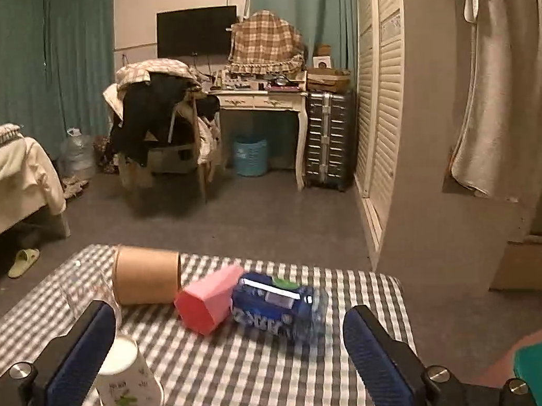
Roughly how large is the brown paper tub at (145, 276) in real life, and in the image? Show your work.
True span: about 7.5 cm
Edges: (145, 248), (145, 303)
Span in pixels = 303 - 248 = 55 px
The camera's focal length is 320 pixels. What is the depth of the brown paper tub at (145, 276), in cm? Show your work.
Distance from the camera = focal length * true span / span in pixels = 320 * 7.5 / 55 = 43.6 cm
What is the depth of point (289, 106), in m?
2.082
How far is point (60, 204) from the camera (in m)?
1.555
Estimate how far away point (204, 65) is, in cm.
251.6
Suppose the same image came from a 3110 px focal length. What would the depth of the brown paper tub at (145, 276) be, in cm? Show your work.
Distance from the camera = focal length * true span / span in pixels = 3110 * 7.5 / 55 = 424.1 cm
